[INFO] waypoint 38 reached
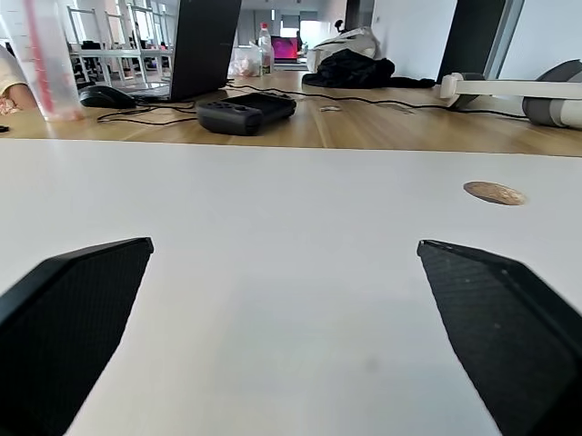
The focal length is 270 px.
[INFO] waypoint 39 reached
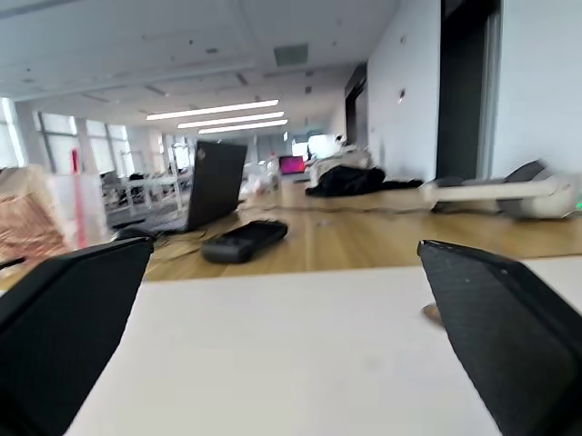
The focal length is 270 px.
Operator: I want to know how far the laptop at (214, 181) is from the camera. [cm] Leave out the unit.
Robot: 79.9
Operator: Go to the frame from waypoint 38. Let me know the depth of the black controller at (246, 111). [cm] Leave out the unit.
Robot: 40.6
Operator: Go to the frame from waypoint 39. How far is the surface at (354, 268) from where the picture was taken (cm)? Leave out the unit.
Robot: 40.4
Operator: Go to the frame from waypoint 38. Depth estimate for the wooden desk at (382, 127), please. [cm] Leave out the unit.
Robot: 49.2
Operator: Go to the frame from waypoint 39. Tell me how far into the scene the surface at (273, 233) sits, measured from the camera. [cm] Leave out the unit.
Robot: 55.6
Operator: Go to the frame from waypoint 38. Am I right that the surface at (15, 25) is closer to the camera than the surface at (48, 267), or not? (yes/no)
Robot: no
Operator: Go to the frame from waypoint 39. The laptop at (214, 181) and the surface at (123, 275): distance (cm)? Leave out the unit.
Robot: 76.3
